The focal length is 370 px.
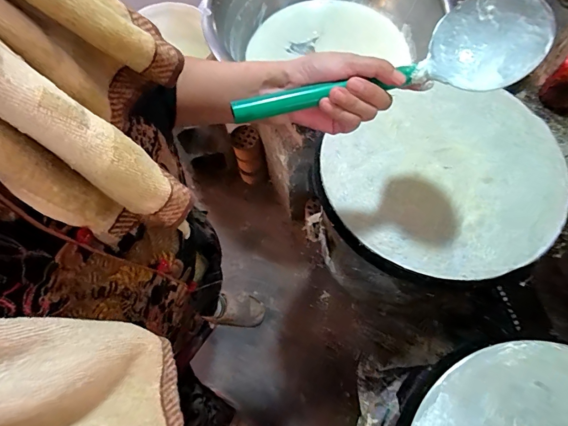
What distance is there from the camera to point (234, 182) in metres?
1.58

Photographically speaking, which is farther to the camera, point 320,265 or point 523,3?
point 320,265

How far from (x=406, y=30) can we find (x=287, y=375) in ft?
3.94

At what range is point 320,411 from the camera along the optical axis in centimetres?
123.2

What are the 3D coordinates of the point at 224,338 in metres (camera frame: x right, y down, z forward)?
(-0.218, 0.461, 1.368)

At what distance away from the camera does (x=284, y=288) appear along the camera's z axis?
1432 mm

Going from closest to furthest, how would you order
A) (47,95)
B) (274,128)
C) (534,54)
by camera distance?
1. (47,95)
2. (534,54)
3. (274,128)

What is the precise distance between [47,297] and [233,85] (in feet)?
0.87

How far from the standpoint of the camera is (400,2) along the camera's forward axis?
41.22 inches

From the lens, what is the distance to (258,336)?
4.504 feet

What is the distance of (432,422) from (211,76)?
1.592ft

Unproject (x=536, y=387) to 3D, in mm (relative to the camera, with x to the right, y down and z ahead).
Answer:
(317, 218, 446)

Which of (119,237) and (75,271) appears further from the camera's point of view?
(119,237)

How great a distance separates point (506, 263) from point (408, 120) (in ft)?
0.91

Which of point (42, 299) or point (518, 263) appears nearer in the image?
point (42, 299)

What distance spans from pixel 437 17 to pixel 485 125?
547 millimetres

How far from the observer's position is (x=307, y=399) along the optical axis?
4.124ft

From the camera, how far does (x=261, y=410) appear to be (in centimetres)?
125.5

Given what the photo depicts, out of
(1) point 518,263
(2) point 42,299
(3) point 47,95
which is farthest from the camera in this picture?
(1) point 518,263

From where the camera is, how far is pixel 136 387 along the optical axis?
24.9 centimetres

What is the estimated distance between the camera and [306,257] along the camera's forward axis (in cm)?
146.5

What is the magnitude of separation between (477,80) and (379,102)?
4.61 inches

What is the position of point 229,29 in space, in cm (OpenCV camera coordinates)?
(-15.6, -53.4, 105.9)
